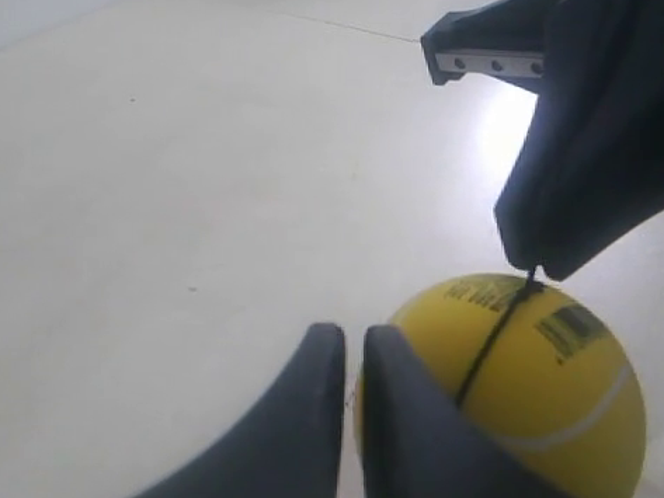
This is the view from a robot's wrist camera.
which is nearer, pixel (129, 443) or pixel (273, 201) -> Pixel (129, 443).
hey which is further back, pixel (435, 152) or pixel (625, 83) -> Pixel (435, 152).
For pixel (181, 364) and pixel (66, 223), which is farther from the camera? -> Pixel (66, 223).
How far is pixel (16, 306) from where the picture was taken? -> 39.8 cm.
